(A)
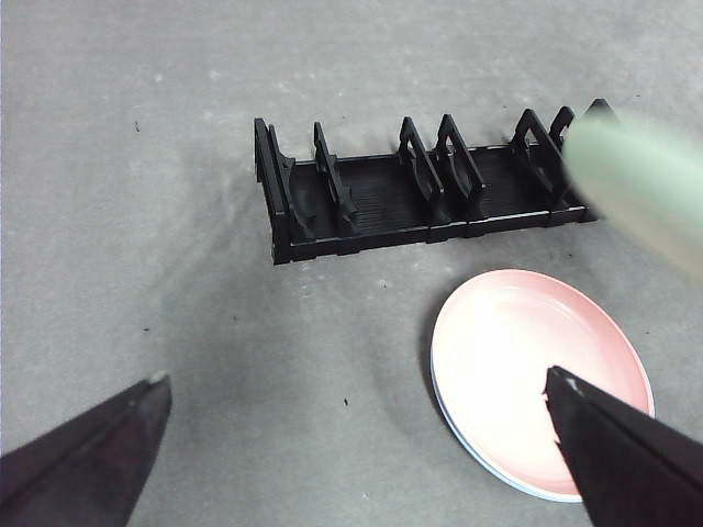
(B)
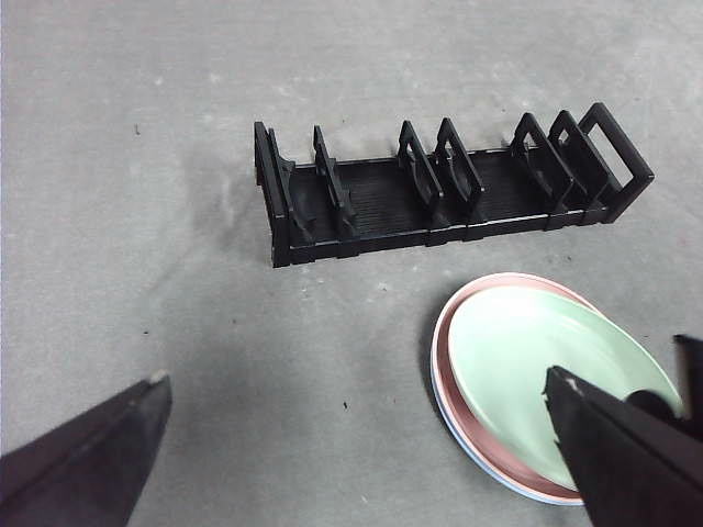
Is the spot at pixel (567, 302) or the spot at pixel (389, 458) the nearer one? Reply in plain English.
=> That's the spot at pixel (389, 458).
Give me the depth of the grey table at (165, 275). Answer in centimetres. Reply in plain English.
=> That's 46.1 cm.
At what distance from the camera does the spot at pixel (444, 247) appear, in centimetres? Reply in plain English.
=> Maybe 53.2 cm.
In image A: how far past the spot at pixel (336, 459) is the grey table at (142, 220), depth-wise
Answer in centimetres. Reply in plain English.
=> 9.2 cm more distance.
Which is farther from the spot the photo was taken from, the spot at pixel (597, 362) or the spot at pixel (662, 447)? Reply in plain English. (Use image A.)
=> The spot at pixel (597, 362), by depth.
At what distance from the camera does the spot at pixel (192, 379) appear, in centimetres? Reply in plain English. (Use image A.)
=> Looks like 41.1 cm.
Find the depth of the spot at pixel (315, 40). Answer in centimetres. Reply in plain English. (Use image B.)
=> Roughly 69.5 cm.
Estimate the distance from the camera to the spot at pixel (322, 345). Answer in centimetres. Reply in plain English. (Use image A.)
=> 44.6 cm from the camera.
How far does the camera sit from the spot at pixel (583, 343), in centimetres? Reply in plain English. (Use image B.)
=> About 45.7 cm from the camera.
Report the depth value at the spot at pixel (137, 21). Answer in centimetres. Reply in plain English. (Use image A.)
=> It's about 64.9 cm away.
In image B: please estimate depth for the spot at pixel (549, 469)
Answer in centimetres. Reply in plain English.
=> The spot at pixel (549, 469) sits about 37.4 cm away.
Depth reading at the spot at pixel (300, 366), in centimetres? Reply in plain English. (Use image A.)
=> About 43.2 cm from the camera.
